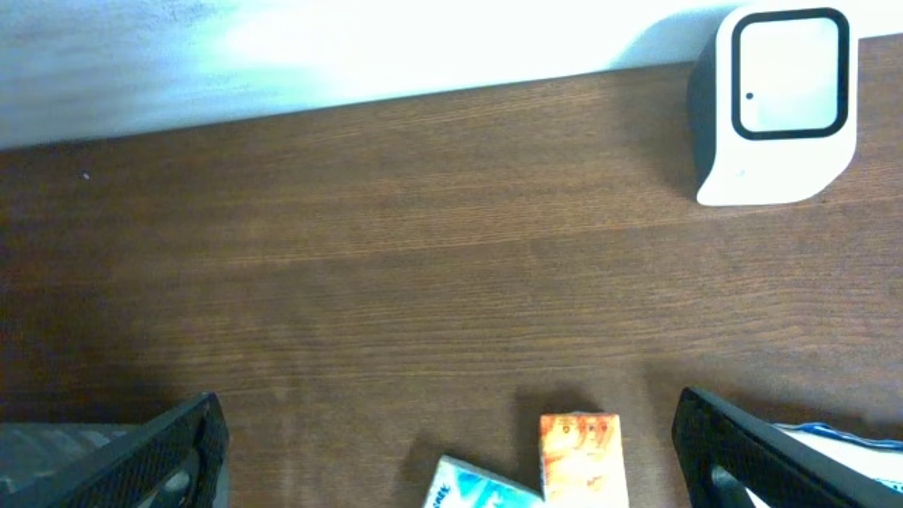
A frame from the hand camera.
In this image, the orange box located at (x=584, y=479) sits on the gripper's right.
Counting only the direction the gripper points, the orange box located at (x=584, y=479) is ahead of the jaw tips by 133 millimetres.
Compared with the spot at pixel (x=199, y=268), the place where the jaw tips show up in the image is lower.
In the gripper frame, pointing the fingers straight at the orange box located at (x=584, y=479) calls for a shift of 87 millimetres to the right and 192 millimetres down.
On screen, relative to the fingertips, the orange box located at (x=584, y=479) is lower.
